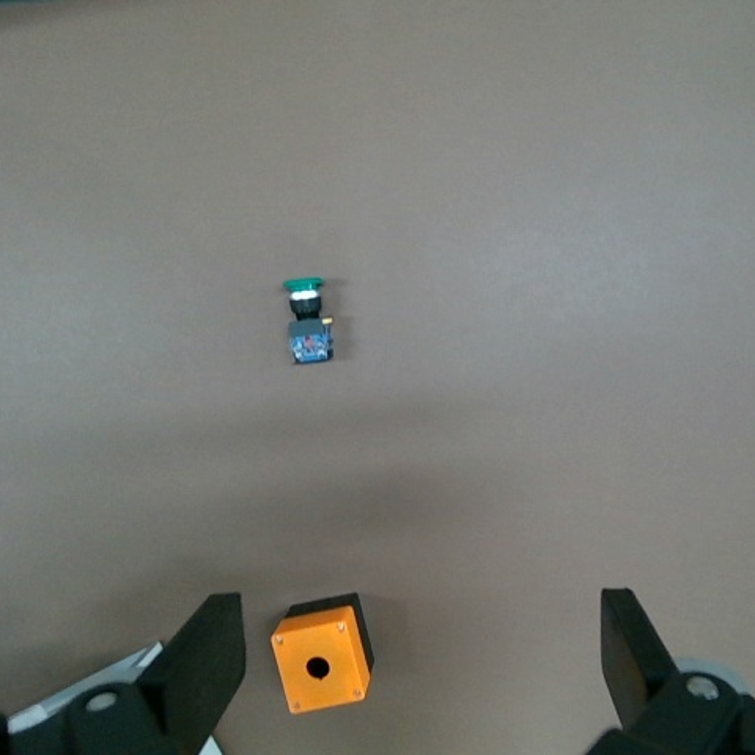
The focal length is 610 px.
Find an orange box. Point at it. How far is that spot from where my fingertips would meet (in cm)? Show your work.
Where the fingertips would meet: at (423, 601), depth ≈ 16.4 cm
Orange box: at (321, 644), depth ≈ 55.9 cm
Ahead = object depth - fingertip depth = 55.9 - 16.4 = 39.5 cm
Right of the fingertips ≈ -12.0 cm
Down from the fingertips ≈ 18.4 cm
Straight-line distance = sqrt(ahead^2 + right^2 + down^2) = sqrt(39.5^2 + (-12.0)^2 + 18.4^2) = 45.2 cm
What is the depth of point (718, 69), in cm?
56.7
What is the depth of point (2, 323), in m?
0.59
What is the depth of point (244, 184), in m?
0.58
